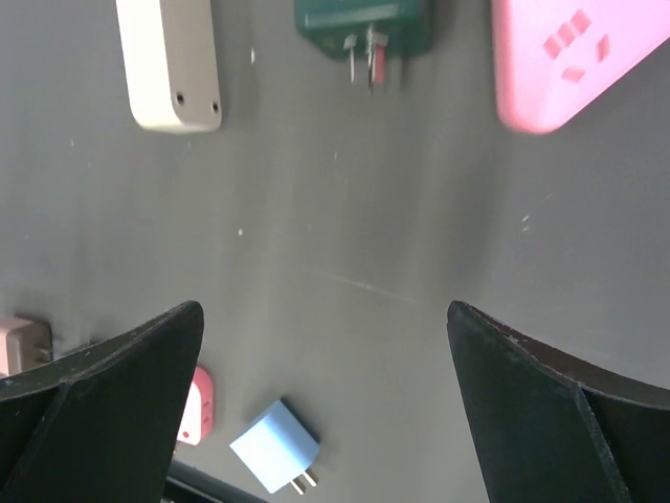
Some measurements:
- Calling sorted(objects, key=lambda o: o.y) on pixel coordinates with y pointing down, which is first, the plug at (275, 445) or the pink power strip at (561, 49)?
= the pink power strip
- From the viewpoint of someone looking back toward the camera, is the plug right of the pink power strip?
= yes
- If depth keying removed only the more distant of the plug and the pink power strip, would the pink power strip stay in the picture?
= yes
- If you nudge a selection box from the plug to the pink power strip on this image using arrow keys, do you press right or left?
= right
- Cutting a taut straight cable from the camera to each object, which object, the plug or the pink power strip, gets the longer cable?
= the plug
